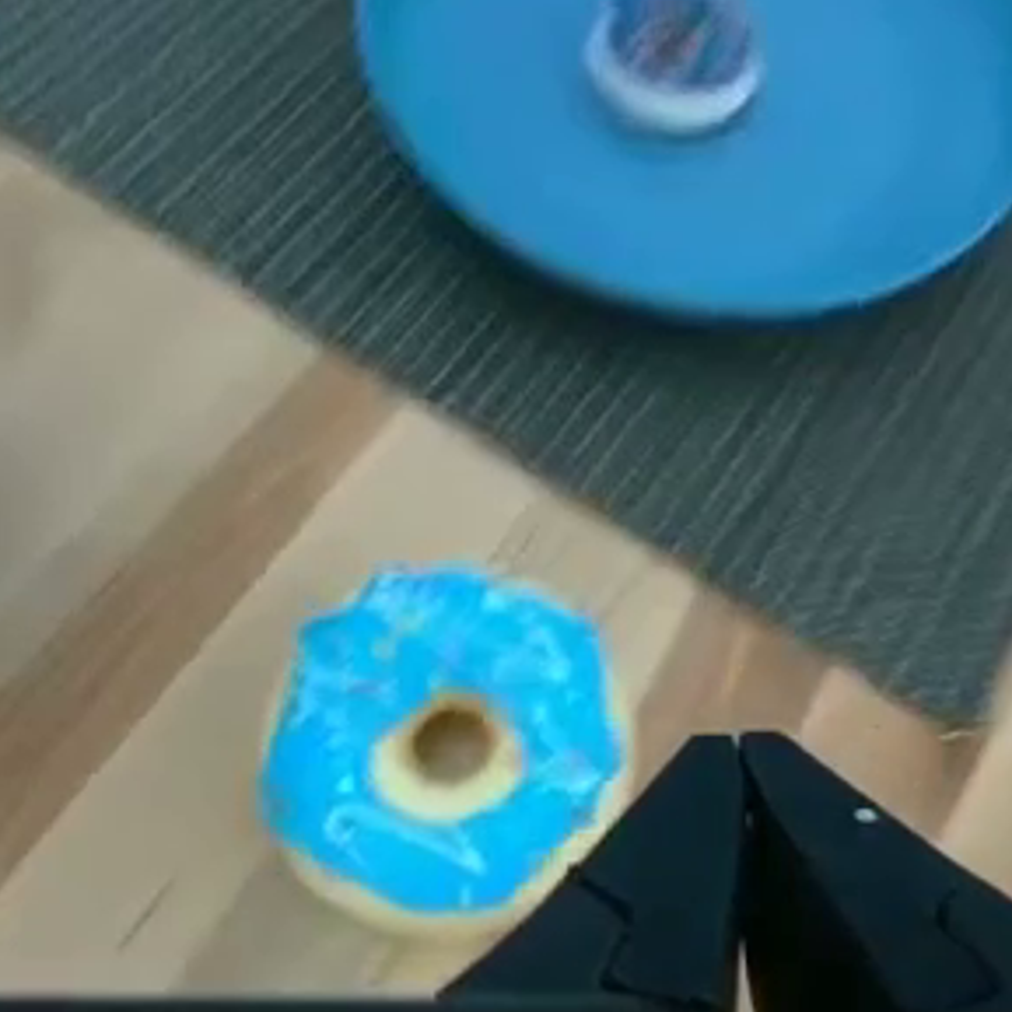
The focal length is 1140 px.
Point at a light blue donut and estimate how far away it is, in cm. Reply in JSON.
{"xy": [442, 632], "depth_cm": 25.4}
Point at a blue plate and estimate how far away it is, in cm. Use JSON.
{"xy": [779, 218], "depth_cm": 34.2}
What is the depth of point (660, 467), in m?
0.314
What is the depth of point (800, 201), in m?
0.346
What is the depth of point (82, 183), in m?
0.331
